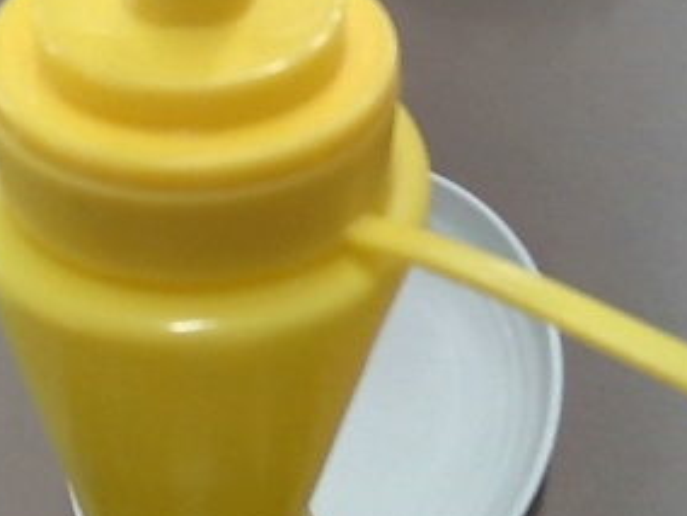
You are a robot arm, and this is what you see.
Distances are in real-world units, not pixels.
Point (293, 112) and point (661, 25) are 15.3 inches apart.
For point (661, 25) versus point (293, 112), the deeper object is point (661, 25).
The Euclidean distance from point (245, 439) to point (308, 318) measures 0.6 inches.
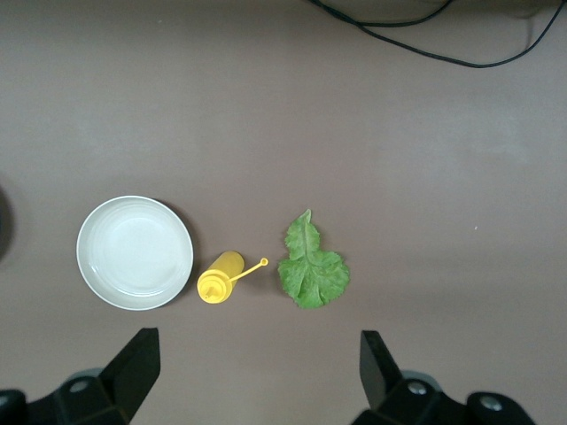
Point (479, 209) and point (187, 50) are 22.4 inches apart.
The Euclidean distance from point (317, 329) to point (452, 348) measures 9.8 inches.
